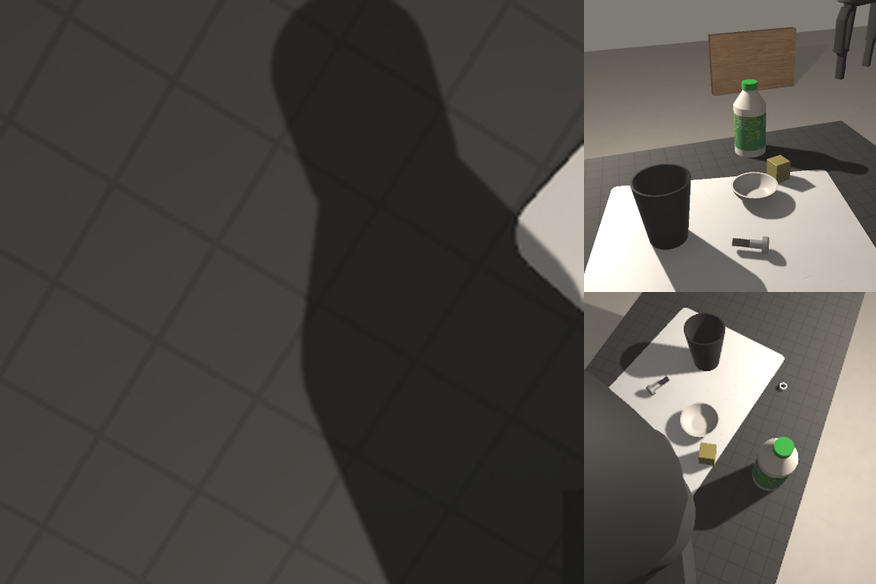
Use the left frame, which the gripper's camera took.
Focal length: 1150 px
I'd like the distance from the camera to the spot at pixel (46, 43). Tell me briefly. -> It's about 29.4 centimetres away.
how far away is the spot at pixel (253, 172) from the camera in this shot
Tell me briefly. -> The spot at pixel (253, 172) sits about 30.2 centimetres away.
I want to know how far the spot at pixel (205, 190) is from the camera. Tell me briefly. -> Estimated at 30.3 centimetres.
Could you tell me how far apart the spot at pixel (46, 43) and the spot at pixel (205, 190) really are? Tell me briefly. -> ~5.5 centimetres
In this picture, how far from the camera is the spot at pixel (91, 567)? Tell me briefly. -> Roughly 33.2 centimetres from the viewpoint.
